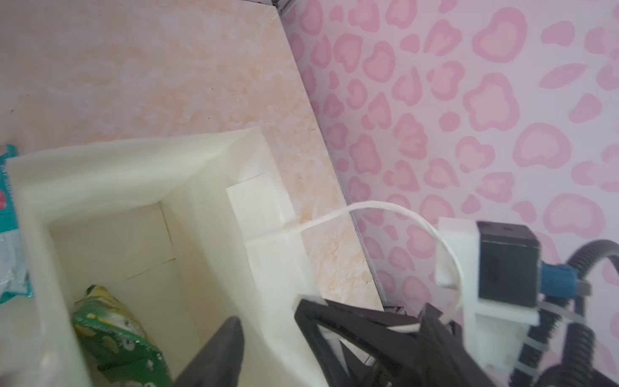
true distance the spot at (465, 291) to the spot at (412, 114):
45 centimeters
the spot at (39, 59) to the spot at (49, 66) straight line:
1 centimeter
the spot at (465, 291) vs the spot at (39, 59) closest:
the spot at (465, 291)
